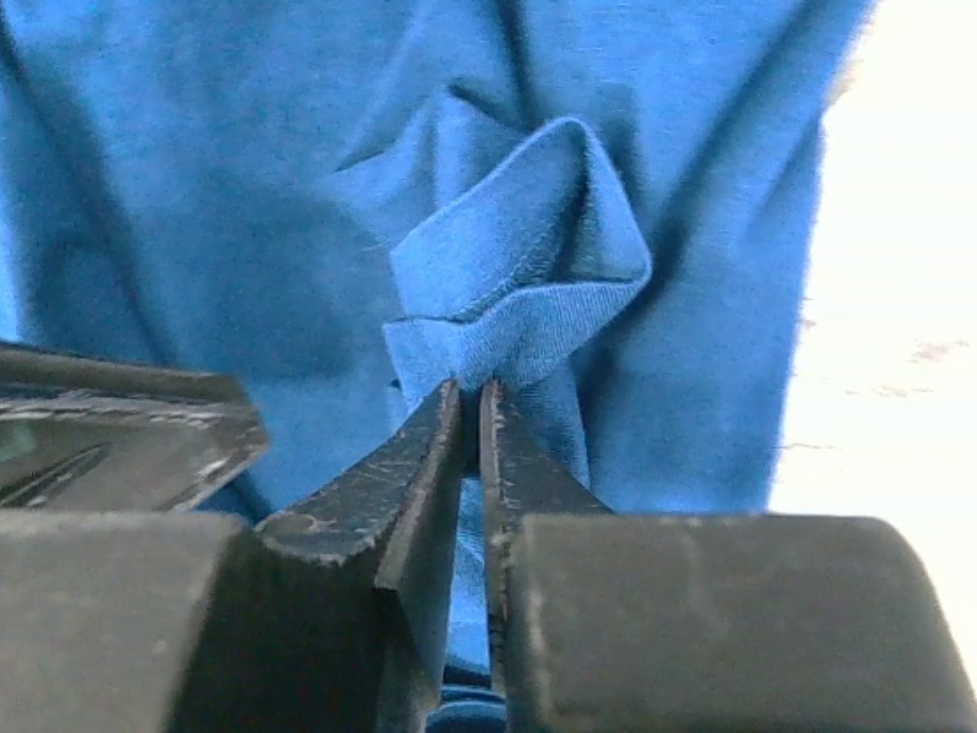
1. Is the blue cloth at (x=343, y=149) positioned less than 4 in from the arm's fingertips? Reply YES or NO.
YES
